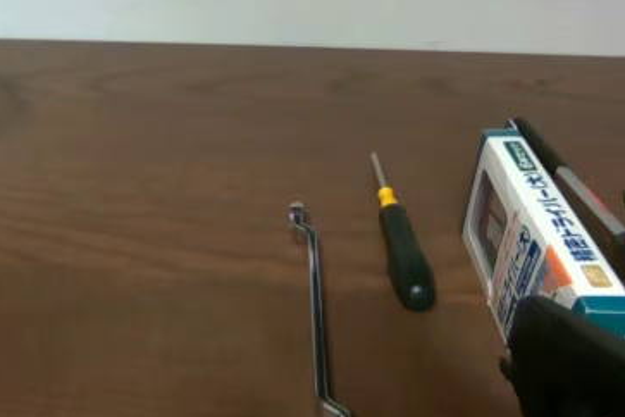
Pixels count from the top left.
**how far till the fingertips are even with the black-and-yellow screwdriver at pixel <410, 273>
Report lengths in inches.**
6.9 in

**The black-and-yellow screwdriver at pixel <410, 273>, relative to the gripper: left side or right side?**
right

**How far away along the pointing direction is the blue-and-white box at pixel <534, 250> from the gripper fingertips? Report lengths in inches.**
5.4 in

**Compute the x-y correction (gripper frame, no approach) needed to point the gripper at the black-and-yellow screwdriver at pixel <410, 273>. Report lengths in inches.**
3.7 in right and 4.8 in down

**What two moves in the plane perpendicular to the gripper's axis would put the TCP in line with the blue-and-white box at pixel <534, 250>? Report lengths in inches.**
5.3 in right and 3.1 in down

